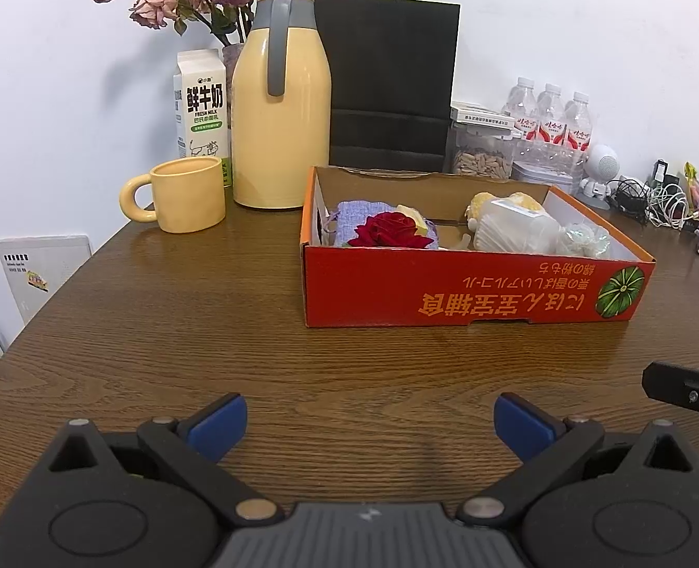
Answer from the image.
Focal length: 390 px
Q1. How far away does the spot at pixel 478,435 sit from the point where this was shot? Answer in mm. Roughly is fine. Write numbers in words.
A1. Two hundred thirteen millimetres

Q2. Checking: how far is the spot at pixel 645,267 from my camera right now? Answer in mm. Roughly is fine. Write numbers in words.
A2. Two hundred eighty-four millimetres

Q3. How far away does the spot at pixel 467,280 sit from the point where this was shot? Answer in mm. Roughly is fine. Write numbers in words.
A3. Two hundred seventy-nine millimetres

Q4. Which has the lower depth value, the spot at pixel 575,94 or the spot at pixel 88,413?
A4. The spot at pixel 88,413

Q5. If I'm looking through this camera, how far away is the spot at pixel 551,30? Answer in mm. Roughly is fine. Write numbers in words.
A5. Five hundred sixty-seven millimetres

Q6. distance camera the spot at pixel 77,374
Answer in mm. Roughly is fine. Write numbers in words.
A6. Two hundred thirty-six millimetres

